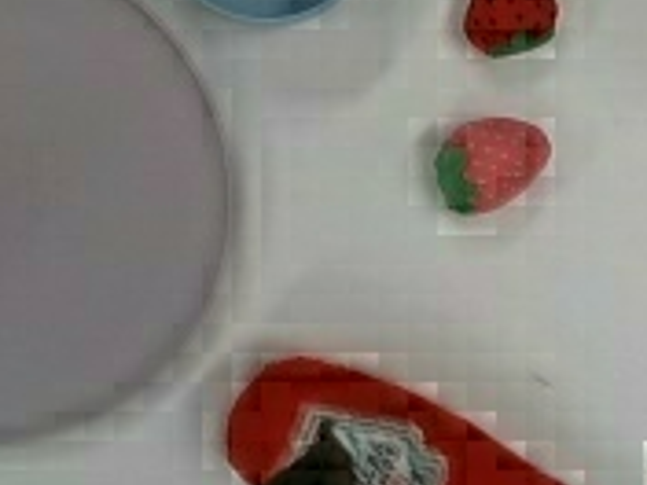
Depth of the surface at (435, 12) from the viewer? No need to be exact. 23 inches
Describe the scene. Two strawberry-shaped objects, one pinkish and one red with dark spots, sit on the right side of a white surface. A large round grey object is cut off at the left, and part of something blue shows at the top. At the bottom is a red object with a dark and whitish pattern on it, partly out of view.
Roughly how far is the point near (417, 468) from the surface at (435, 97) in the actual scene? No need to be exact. 7 inches
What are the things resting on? A plain white surface
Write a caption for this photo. Toy-like strawberries lie on a white surface near a round grey object and a red item.
